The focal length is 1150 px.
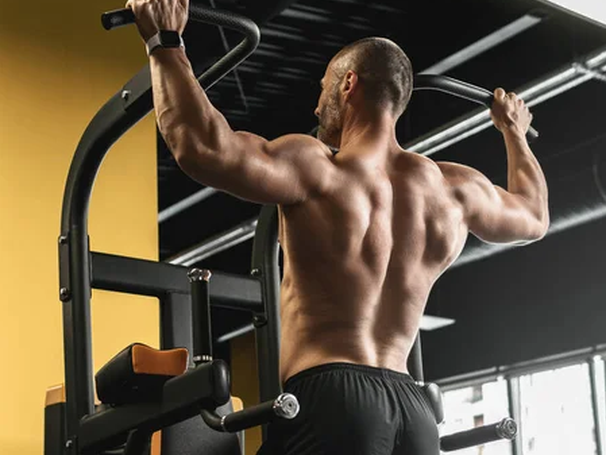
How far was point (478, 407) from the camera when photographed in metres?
10.1

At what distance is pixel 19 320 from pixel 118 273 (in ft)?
2.83

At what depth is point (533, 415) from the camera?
9.43 m

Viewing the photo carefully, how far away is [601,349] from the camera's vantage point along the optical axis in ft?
27.6

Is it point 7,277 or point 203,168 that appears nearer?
point 203,168

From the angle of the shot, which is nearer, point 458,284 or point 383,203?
point 383,203

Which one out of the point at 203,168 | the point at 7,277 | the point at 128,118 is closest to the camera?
the point at 203,168

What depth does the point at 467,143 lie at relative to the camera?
8.14 metres

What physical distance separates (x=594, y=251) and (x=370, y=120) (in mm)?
6243

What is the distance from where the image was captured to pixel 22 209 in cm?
379

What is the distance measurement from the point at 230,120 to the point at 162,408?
5.68 metres

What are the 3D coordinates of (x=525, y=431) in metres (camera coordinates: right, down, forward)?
(1.84, 1.69, 9.51)

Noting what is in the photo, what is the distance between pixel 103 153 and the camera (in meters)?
2.84

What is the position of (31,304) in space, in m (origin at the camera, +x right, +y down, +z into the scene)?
(-0.88, 0.25, 3.71)

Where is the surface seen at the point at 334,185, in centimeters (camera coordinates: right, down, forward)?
(6, -8, 217)

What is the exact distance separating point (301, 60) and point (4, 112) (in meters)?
3.35

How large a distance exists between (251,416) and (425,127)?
5.75m

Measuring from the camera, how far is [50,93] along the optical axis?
4.03 m

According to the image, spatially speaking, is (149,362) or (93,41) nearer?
(149,362)

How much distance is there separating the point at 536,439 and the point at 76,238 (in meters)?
7.21

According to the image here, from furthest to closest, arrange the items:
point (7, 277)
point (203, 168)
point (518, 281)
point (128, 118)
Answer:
point (518, 281) → point (7, 277) → point (128, 118) → point (203, 168)

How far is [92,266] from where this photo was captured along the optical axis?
2.89m

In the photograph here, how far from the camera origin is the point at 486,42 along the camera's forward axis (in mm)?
6933
